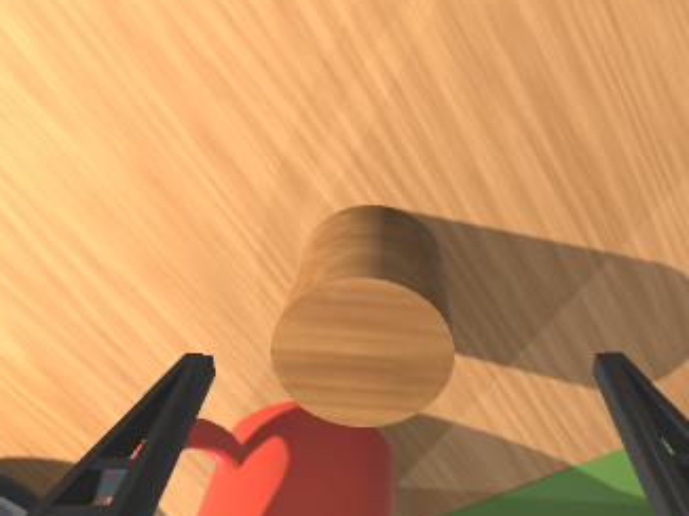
> What lateral offset separates the cylinder from the gripper's fingertips (m)? Reply in plain English.
Maybe 0.011 metres to the left.
> Lateral offset direction of pixel x=138, y=161 relative to the TCP: left or right? Reply in plain English.
Left, I think.
> Suppose you drive the end effector forward by 0.023 metres. Would you still come up short of the cylinder?
yep
